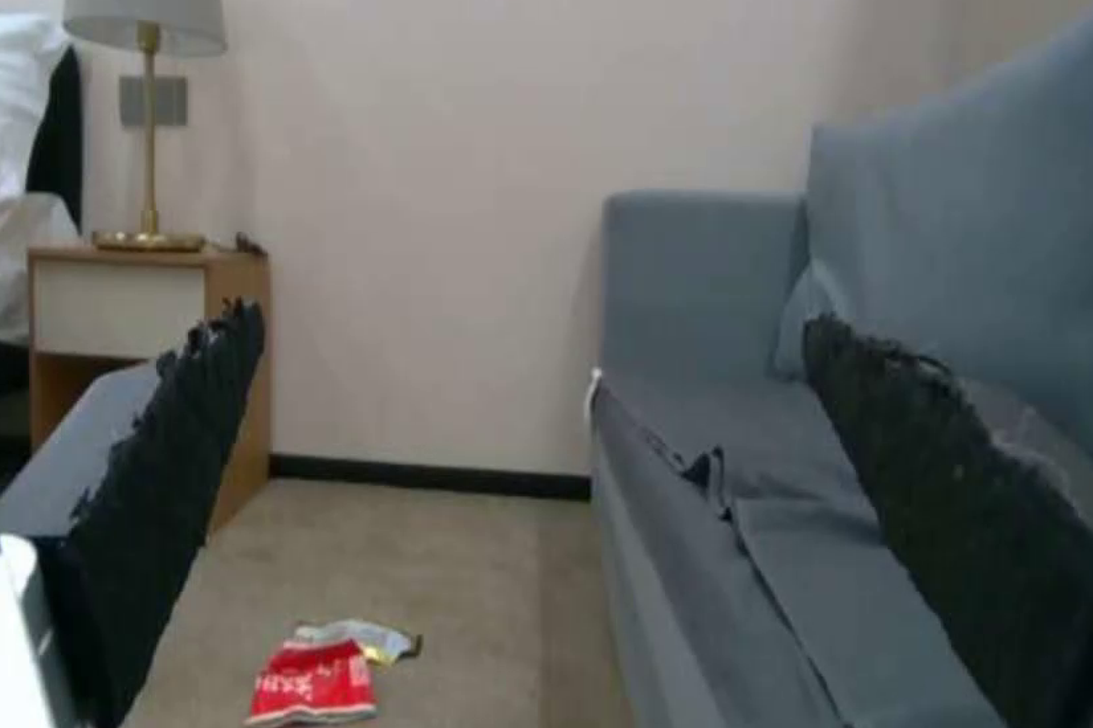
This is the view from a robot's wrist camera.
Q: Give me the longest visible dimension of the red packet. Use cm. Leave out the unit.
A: 15.6
